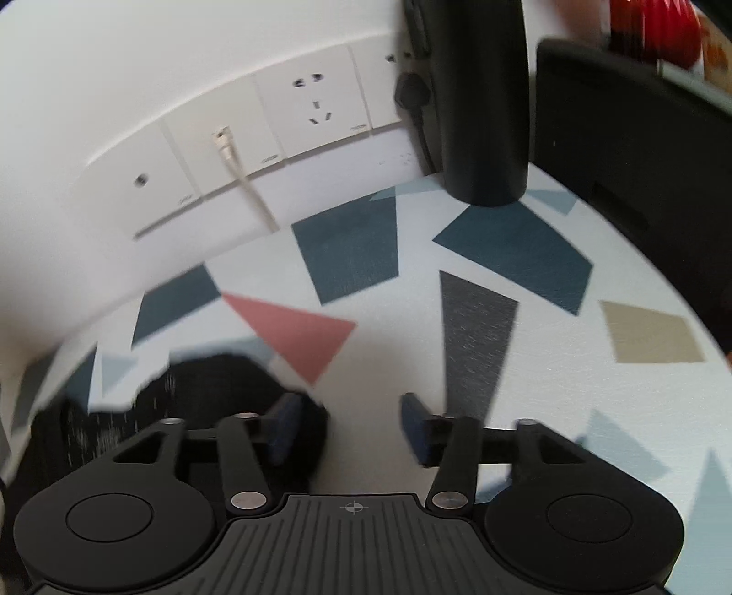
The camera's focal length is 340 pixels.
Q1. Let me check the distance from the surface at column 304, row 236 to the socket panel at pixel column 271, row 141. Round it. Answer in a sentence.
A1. The 3D distance between the surface at column 304, row 236 and the socket panel at pixel column 271, row 141 comes to 9 centimetres.

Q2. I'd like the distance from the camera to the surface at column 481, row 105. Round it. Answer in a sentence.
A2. Measured from the camera, the surface at column 481, row 105 is 21 centimetres away.

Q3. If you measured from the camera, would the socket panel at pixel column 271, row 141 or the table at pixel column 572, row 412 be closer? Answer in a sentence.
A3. Out of the socket panel at pixel column 271, row 141 and the table at pixel column 572, row 412, closest to the camera is the table.

